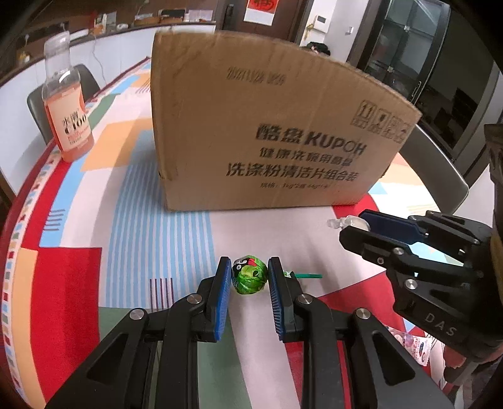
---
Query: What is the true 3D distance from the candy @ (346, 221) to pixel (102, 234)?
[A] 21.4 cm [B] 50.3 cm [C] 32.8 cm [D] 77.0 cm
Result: [A] 21.4 cm
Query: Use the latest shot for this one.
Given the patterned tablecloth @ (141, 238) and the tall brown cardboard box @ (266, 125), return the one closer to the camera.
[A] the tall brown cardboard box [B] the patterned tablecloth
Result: [A] the tall brown cardboard box
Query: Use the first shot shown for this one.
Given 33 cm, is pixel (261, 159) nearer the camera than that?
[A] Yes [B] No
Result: [A] Yes
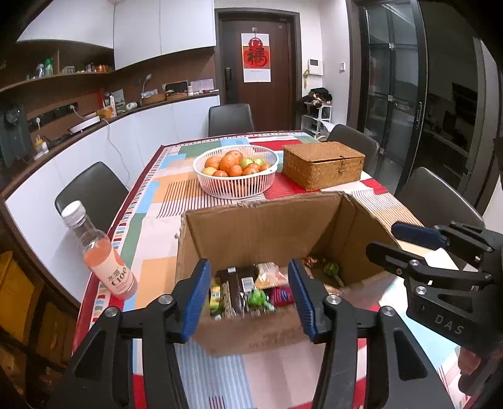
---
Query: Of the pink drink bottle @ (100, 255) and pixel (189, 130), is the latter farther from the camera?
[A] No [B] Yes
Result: [B] Yes
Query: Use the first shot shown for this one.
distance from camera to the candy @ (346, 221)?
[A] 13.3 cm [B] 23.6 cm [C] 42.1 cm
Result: [A] 13.3 cm
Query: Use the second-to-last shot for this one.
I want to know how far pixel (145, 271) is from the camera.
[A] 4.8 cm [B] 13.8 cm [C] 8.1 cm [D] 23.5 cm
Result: [B] 13.8 cm
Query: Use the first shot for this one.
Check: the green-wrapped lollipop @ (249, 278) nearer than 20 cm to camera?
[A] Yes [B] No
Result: [A] Yes
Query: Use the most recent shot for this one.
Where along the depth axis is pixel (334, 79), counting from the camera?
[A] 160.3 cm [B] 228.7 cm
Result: [A] 160.3 cm
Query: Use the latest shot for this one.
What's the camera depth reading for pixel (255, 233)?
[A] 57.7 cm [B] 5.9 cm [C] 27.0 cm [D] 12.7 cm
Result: [C] 27.0 cm
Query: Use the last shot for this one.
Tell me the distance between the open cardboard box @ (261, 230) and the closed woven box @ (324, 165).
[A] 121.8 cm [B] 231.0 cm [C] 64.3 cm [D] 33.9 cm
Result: [D] 33.9 cm
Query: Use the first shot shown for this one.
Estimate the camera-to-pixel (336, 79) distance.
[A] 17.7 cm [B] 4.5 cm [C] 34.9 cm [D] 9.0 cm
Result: [D] 9.0 cm
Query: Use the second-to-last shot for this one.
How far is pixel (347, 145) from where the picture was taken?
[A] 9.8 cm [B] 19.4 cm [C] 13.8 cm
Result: [C] 13.8 cm
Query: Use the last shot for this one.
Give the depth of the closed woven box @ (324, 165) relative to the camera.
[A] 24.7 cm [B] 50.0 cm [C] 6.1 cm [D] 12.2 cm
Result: [B] 50.0 cm
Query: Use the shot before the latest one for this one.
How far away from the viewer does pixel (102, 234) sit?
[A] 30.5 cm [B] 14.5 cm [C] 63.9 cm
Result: [B] 14.5 cm
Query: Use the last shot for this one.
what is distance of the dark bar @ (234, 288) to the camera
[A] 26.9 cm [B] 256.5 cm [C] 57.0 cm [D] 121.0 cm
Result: [A] 26.9 cm
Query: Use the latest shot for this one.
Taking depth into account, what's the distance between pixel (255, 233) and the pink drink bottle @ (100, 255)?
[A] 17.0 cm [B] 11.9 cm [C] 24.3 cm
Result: [C] 24.3 cm
